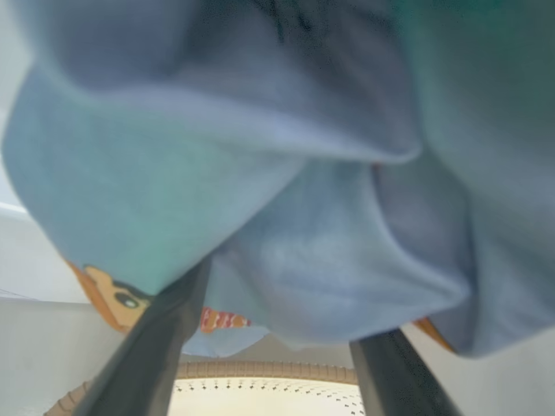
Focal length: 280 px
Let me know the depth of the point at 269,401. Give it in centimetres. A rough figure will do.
Estimated at 30 cm.
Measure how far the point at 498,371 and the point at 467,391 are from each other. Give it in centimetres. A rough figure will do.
I'd say 5 cm.
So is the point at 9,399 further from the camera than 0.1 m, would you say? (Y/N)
Y
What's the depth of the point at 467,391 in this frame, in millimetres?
The point at 467,391 sits about 335 mm away.
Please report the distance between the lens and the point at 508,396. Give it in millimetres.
Close to 339 mm.
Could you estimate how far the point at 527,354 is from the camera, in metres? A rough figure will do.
About 0.36 m.
